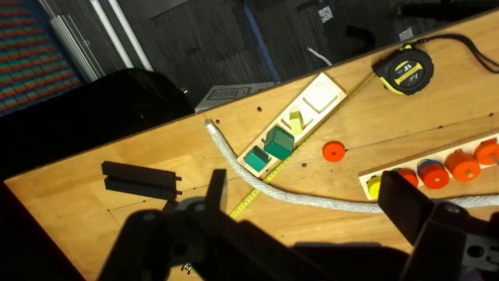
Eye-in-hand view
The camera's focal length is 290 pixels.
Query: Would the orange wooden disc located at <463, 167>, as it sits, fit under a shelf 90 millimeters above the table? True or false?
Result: True
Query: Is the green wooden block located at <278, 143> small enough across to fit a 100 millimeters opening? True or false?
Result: True
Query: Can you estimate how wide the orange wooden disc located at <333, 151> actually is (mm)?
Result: 37 millimeters
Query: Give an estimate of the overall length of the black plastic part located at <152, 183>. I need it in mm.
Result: 151 millimeters
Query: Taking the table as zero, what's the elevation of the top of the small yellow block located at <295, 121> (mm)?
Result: 28 millimeters
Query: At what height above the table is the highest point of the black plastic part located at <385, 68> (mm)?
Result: 34 millimeters
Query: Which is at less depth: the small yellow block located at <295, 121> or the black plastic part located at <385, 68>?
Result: The black plastic part
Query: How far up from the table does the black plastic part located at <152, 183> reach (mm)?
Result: 17 millimeters
